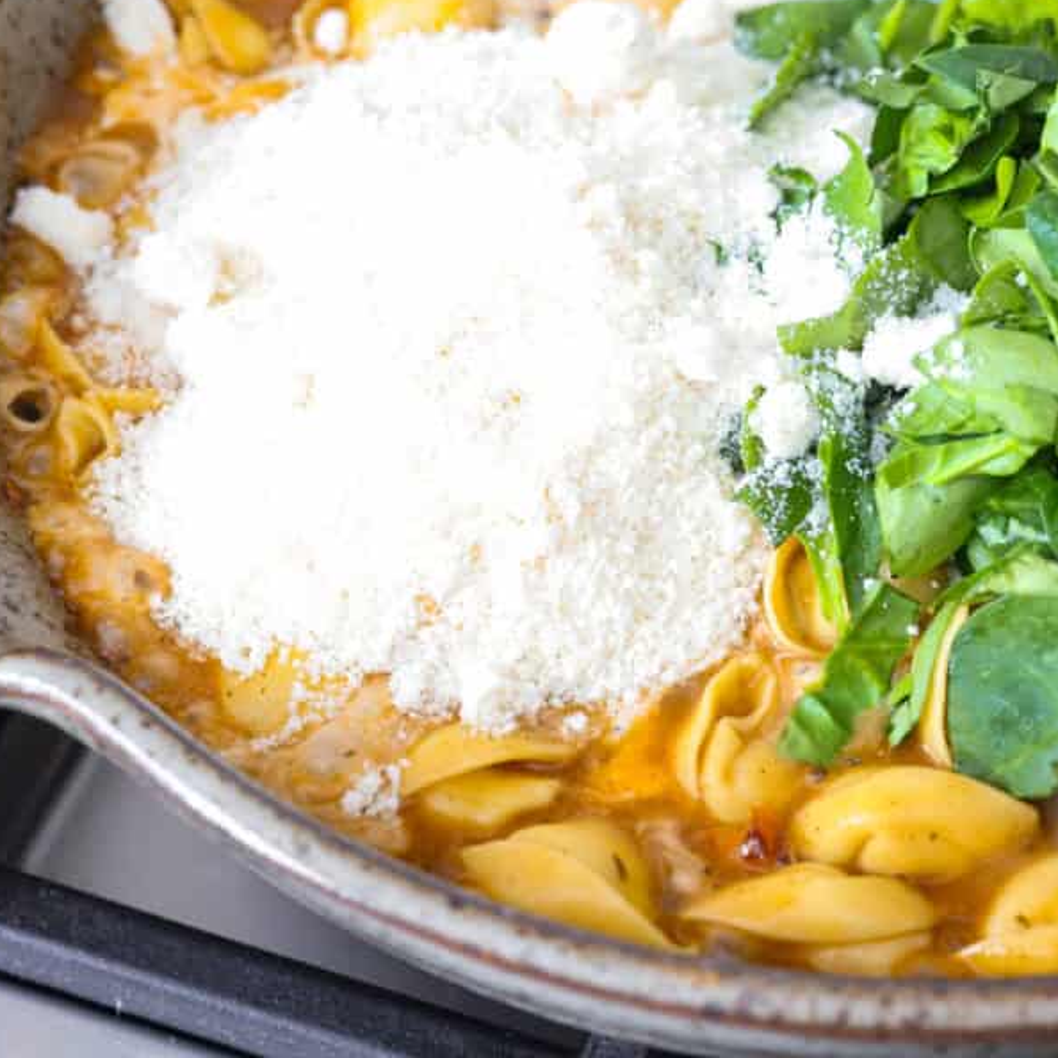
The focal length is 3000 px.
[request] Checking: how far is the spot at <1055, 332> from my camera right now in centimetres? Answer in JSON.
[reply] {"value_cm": 41.8}
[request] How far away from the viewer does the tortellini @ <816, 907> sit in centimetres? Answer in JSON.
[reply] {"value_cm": 40.2}
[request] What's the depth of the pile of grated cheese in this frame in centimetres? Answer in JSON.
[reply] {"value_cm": 43.1}
